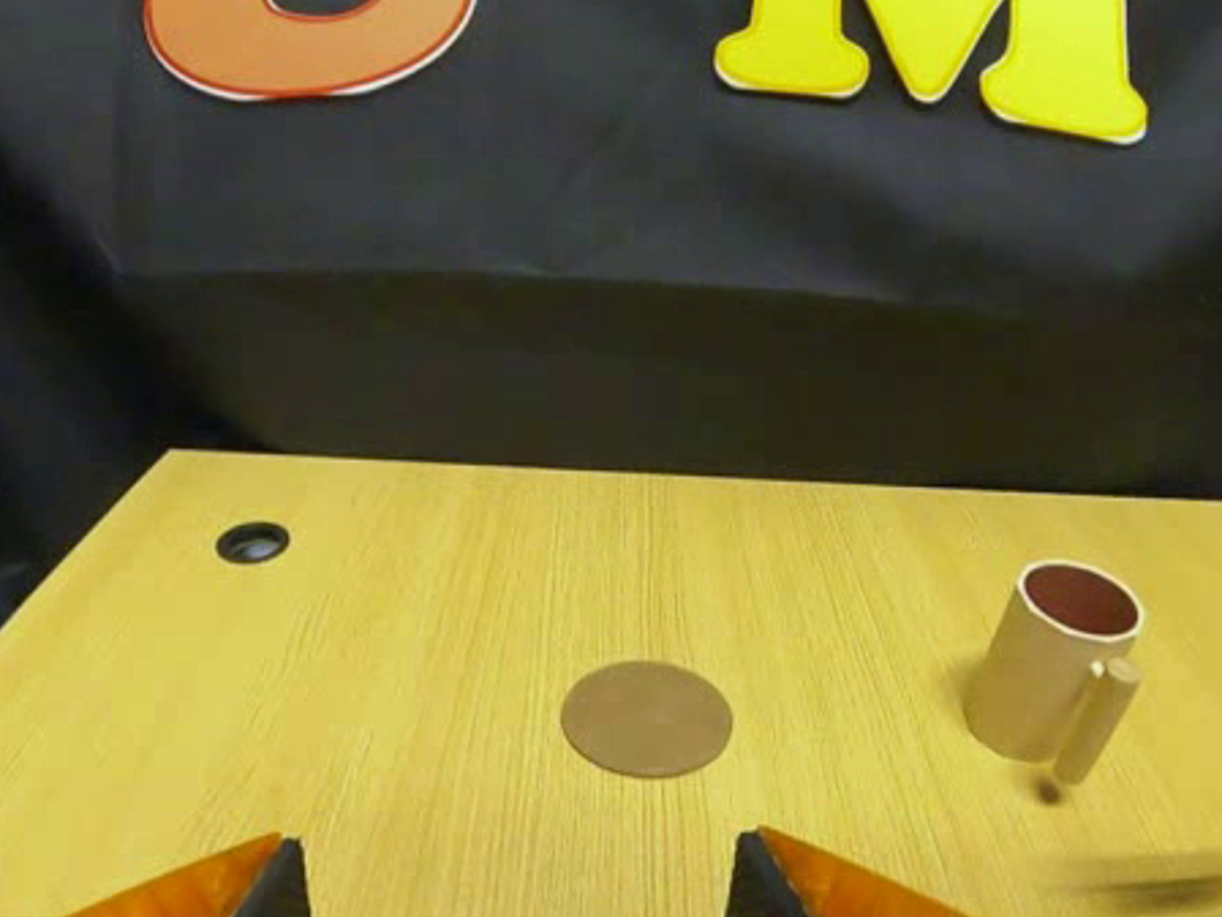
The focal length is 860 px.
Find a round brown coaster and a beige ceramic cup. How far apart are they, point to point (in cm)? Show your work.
Round brown coaster: pixel (646, 719), depth ≈ 39.3 cm
Beige ceramic cup: pixel (1057, 657), depth ≈ 32.7 cm
Gap across the image ≈ 18.3 cm
Depth gap = 39.3 - 32.7 = 6.6 cm
Straight-line distance = √(gap across the image² + depth gap²) = √(18.3² + 6.6²) = 19.5 cm
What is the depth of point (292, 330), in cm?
59.9
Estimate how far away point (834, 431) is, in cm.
60.8
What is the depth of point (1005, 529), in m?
0.56
